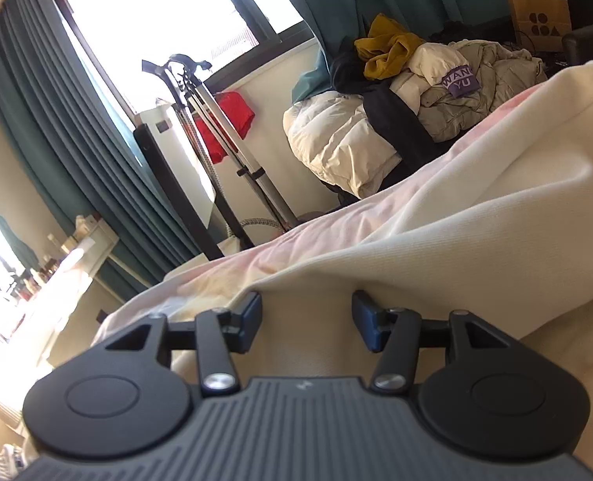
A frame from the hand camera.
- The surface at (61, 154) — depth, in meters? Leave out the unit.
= 1.230
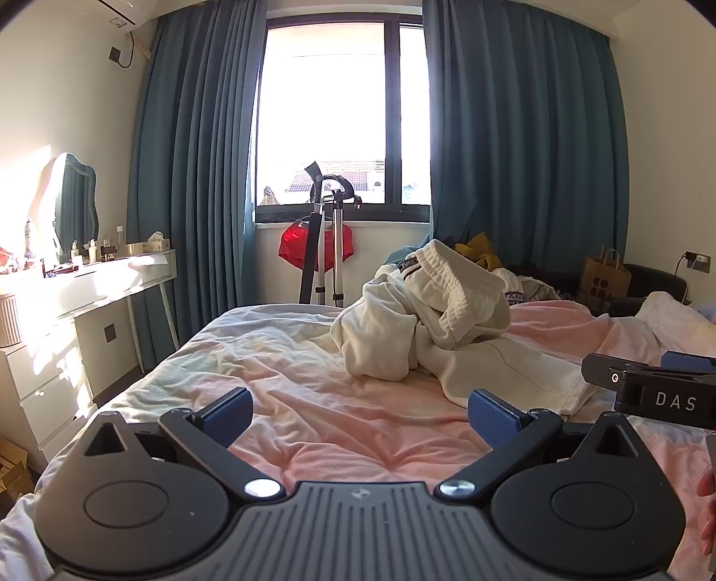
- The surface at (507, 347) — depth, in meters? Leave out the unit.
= 0.561
